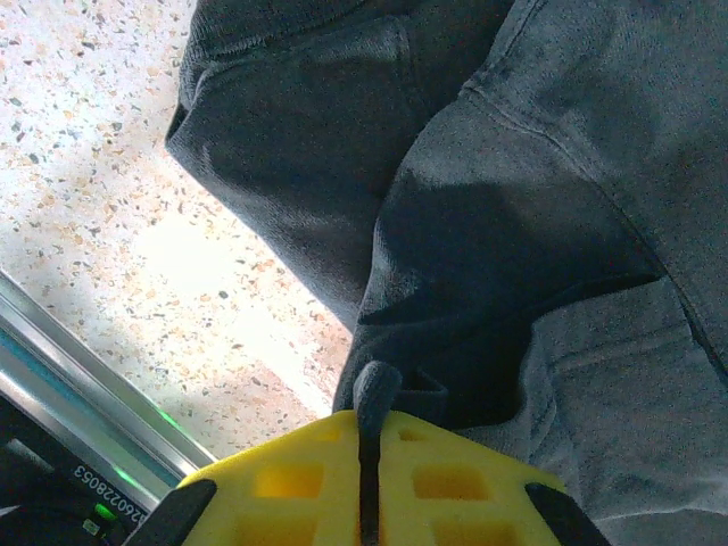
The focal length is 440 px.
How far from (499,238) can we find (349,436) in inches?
3.83

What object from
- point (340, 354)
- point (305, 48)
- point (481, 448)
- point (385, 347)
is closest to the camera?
point (481, 448)

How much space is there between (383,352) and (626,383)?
9.2 cm

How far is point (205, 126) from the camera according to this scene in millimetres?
137

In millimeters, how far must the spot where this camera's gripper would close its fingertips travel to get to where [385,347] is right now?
33

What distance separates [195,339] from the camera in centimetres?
18.7

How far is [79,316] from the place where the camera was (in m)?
0.182

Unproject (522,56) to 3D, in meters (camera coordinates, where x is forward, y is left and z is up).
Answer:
(0.142, -0.051, 0.070)

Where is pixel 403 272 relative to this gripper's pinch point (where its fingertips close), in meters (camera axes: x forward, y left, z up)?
(0.044, -0.011, 0.034)

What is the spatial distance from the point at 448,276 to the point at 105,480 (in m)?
0.183

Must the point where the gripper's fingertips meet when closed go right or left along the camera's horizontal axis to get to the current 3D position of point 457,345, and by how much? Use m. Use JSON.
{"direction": "right", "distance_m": 0.028}

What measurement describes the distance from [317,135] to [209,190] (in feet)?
0.133

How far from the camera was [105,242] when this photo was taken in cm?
17.5

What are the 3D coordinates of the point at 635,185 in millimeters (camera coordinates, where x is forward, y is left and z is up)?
(152, -94, 30)

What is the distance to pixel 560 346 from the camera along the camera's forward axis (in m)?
0.149

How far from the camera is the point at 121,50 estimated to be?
0.156 metres

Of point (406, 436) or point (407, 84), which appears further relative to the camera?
point (407, 84)

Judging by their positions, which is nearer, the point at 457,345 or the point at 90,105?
the point at 457,345

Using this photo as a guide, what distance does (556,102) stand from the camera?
0.143 meters

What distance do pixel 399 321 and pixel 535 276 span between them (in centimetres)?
5.5

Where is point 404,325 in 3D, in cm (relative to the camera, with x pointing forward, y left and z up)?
(13.2, -1.2, -1.6)

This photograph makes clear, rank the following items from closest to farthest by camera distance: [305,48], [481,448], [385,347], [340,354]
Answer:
[481,448] → [385,347] → [305,48] → [340,354]

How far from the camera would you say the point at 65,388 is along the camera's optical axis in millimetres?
190

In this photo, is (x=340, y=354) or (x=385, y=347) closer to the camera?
(x=385, y=347)

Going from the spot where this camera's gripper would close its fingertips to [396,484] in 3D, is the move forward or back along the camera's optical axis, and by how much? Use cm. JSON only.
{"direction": "back", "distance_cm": 3.0}

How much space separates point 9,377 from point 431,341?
0.177 meters

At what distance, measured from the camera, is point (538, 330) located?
148 mm
